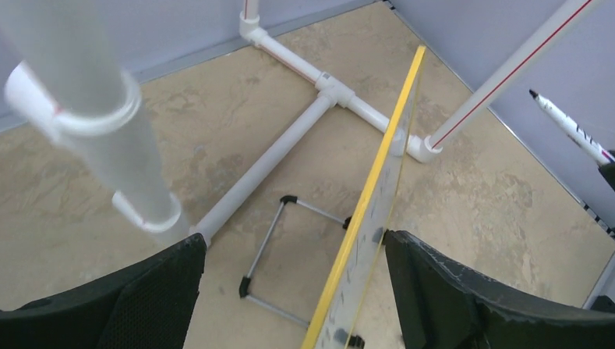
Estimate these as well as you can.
Query: Given 20 centimeters, is pixel column 181, row 334 nearer the camera than that?
Result: Yep
Query: How much distance separates the camera from pixel column 146, row 286, in centimeters?
Result: Roughly 8.9 centimeters.
Query: what is distance between pixel column 235, row 111 and pixel column 146, row 286
(in centimeters)
Result: roughly 47.6 centimeters
Query: Q: distance between pixel column 435, row 62 and pixel column 181, row 334, in centimeters?
Result: roughly 74.7 centimeters
